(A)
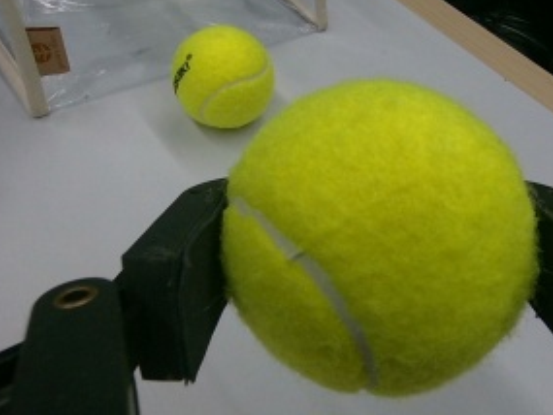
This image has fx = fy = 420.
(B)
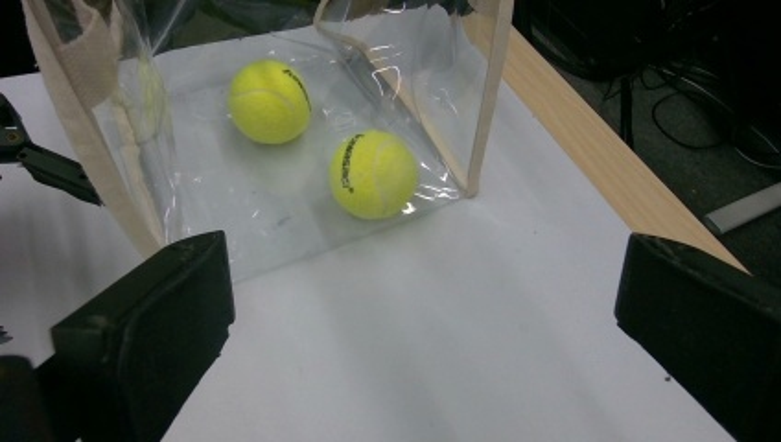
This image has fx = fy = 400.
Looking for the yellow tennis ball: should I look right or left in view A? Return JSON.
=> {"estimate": "right"}
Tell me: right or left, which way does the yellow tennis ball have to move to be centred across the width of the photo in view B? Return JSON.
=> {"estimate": "right"}
